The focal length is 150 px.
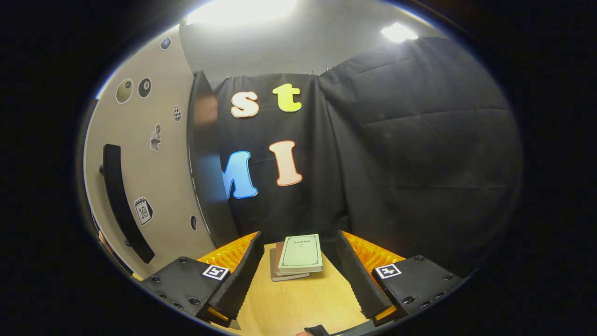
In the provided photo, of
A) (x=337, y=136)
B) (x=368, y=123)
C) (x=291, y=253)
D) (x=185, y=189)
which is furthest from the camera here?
(x=337, y=136)

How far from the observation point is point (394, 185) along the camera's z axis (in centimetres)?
58.2

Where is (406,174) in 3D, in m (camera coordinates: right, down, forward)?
(0.470, 0.014, 0.528)

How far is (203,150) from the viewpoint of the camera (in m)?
0.411

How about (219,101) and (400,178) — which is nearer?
(400,178)

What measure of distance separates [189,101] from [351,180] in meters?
0.813

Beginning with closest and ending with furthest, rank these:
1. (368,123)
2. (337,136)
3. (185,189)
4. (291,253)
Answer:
(185,189) < (291,253) < (368,123) < (337,136)

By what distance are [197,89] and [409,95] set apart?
83.5 cm

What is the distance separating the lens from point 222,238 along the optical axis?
414 mm

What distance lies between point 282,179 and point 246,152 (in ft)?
0.926

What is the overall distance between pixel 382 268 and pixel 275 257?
63.1cm

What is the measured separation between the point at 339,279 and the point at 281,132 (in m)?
0.929

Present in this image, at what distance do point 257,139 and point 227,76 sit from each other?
644 mm

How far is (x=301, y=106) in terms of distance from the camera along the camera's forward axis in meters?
0.924

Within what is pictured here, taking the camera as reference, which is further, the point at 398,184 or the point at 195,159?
the point at 398,184

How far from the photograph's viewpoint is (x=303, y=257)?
1.568 feet

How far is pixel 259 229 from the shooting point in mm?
834

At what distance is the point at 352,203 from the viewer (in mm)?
759

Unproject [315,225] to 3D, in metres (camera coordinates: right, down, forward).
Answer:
(0.109, 0.401, 0.909)

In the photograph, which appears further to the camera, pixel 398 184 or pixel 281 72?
pixel 281 72

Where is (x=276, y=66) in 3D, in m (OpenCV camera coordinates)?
(-0.178, -0.942, 0.901)

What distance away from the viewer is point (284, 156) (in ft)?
2.910

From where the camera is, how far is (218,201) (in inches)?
19.67
